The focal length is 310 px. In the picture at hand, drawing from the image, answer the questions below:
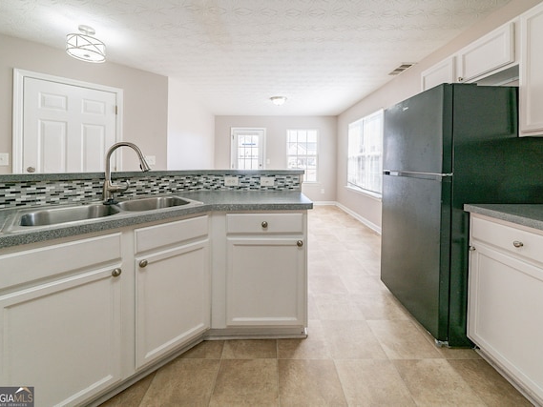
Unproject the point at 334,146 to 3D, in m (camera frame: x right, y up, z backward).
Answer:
(1.69, 1.53, -8.26)

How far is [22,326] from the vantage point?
109 centimetres

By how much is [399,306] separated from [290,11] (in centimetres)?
257

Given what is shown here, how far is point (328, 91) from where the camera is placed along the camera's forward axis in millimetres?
5434

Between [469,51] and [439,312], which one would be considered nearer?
[439,312]

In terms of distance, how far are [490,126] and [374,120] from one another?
12.6 ft

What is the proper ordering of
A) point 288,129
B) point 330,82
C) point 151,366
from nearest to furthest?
point 151,366
point 330,82
point 288,129

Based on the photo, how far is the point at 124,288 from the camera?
1395 millimetres

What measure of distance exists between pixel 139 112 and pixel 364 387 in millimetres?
4246

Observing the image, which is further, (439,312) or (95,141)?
(95,141)

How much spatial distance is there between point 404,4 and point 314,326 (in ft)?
8.35

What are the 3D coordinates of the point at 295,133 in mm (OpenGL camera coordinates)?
(644, 1863, -8268)

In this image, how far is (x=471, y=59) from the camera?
2.37m

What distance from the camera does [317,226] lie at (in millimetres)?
5607

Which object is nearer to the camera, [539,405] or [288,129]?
[539,405]

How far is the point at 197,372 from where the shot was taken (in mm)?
1607

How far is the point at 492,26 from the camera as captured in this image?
254 cm

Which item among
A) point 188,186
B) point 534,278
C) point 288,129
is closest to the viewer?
point 534,278

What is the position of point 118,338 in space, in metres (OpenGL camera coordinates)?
(-0.67, -0.60, -1.38)

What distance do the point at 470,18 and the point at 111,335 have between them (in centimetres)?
349

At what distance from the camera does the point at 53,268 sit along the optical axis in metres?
1.16

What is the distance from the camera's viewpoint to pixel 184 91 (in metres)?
5.33

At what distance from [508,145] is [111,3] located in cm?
306
